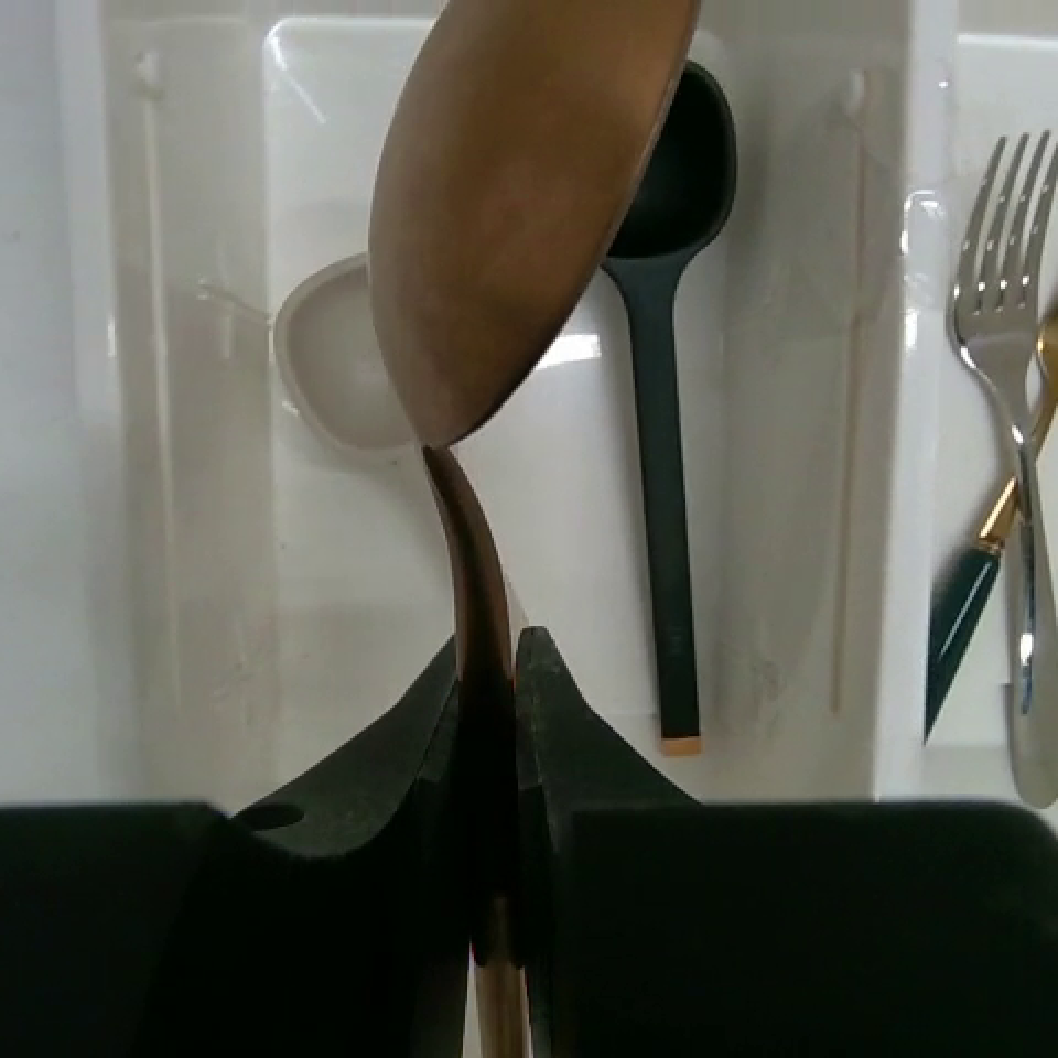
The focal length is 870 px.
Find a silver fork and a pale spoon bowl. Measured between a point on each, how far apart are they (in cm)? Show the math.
Silver fork: at (1015, 397), depth ≈ 24.4 cm
Pale spoon bowl: at (336, 364), depth ≈ 20.9 cm
Offset across the image ≈ 18.3 cm
Depth offset = 24.4 − 20.9 = 3.5 cm
Straight-line distance = √(offset across the image² + depth offset²) = √(18.3² + 3.5²) = 18.6 cm
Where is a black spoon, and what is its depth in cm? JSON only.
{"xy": [662, 331], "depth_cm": 20.8}
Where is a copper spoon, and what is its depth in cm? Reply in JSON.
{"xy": [519, 210], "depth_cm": 8.5}
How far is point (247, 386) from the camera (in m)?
0.21
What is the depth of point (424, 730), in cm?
9.7
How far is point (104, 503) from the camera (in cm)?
14.2
